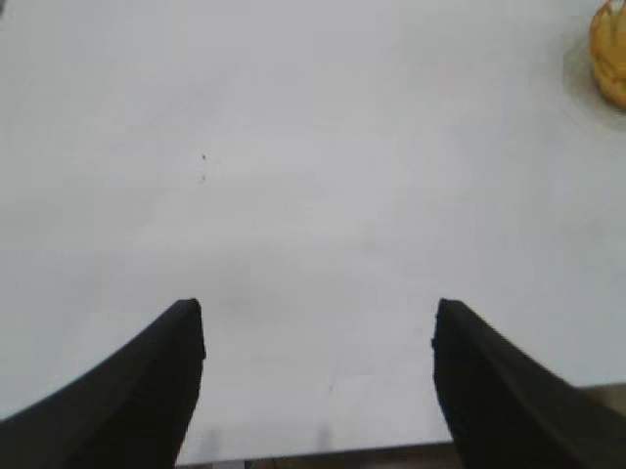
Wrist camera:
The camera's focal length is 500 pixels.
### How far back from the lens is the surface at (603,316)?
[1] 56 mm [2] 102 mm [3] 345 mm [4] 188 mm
3

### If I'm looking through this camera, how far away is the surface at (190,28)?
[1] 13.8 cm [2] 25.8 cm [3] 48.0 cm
3

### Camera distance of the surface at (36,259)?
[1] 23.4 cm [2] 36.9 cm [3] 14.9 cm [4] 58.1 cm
2

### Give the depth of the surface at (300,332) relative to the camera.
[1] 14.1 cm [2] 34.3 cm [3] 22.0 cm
2

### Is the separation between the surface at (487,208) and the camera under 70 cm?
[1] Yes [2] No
1

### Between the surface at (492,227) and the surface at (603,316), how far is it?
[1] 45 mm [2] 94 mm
2

